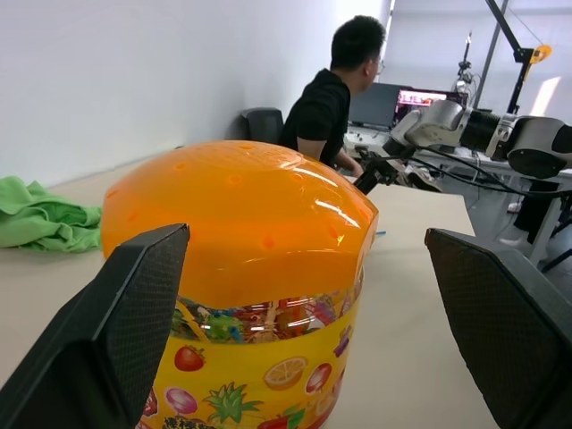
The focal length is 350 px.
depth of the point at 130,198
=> ~0.149 m
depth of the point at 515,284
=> ~0.066 m
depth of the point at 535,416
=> ~0.062 m
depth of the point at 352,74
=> ~1.191 m
